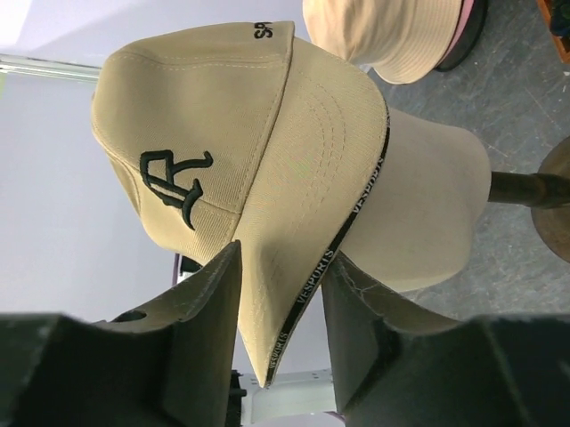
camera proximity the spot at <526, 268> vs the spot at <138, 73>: The spot at <138, 73>
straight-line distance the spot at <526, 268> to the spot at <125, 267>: 31.8 in
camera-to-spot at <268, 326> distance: 5.3 in
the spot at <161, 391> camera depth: 2.3 in
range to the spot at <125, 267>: 33.1 in
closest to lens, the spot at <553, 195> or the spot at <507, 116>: The spot at <553, 195>
